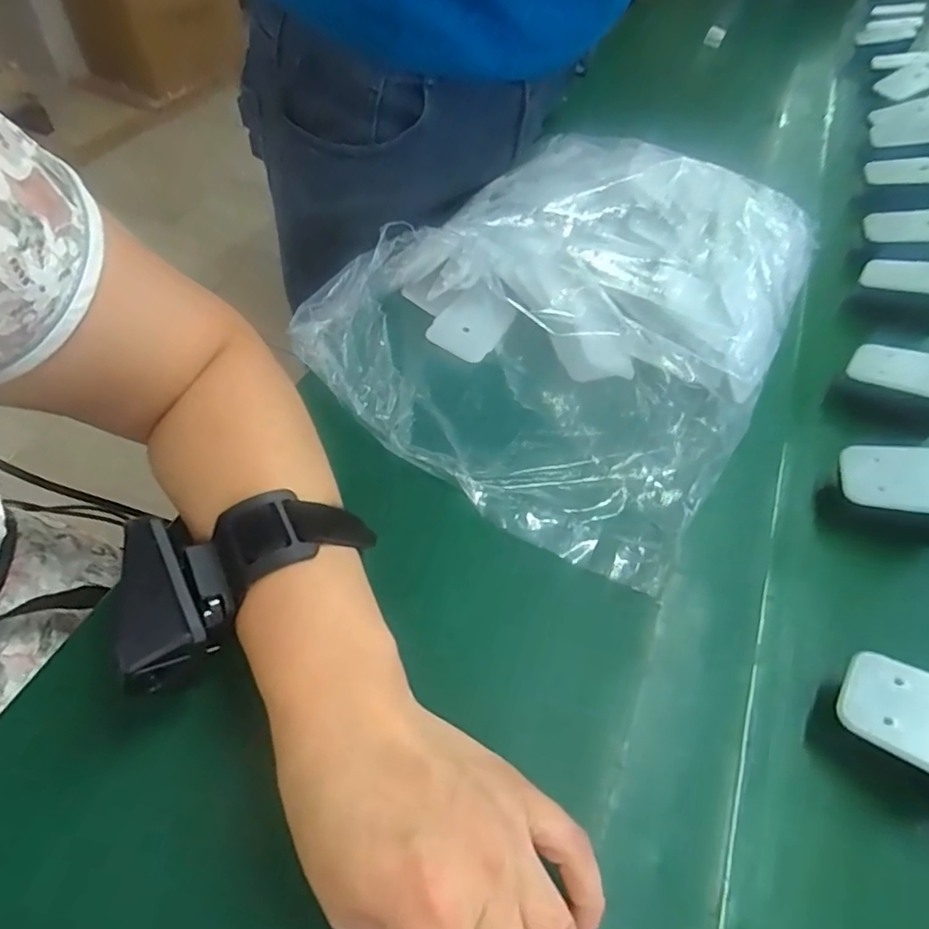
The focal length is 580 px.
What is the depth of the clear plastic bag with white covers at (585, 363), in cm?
38.2
